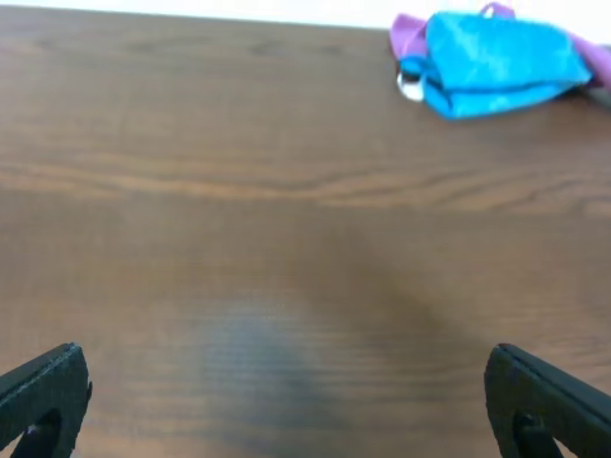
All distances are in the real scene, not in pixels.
how far away is point (421, 383) from point (32, 145) Answer: ~34.3 cm
how far away is point (87, 169) from point (135, 107) Answer: ~9.4 cm
how far away is point (582, 229) from point (248, 305) Answer: ~26.9 cm
What depth would a depth sensor at the camera report for point (32, 145)? Answer: ~32.7 cm
In this image, is point (87, 169) over 20 cm away from the camera? Return a boolean. Answer: True
